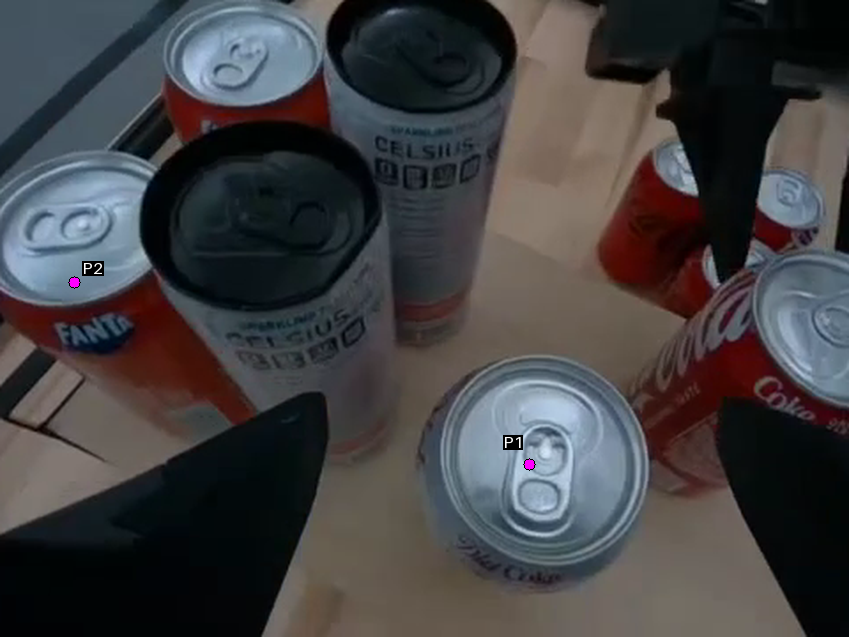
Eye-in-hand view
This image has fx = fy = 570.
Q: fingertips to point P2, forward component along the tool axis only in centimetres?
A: 5.4cm
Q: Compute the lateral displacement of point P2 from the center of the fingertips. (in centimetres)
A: Left by 12.1cm
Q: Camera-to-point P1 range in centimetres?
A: 14.7cm
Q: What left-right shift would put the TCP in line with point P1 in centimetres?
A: Right by 0.4cm
